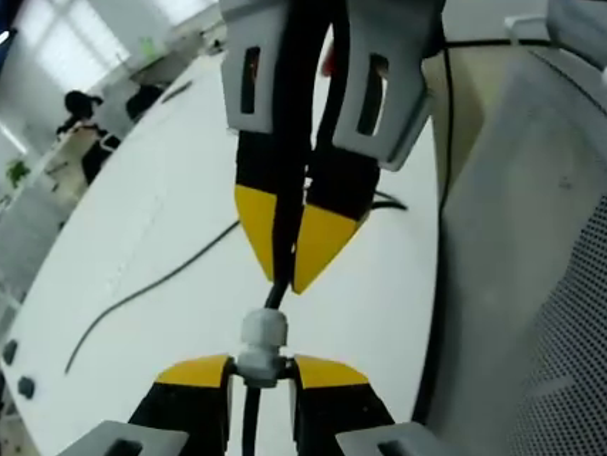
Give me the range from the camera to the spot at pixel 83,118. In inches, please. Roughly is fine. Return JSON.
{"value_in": 74}
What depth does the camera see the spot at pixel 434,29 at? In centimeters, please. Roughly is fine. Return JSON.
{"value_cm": 7}
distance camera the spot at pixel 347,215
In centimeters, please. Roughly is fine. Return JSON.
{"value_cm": 10}
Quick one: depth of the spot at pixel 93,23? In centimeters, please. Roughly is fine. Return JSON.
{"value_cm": 189}
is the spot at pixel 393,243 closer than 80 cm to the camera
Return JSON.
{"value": true}
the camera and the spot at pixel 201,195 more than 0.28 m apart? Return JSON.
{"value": true}
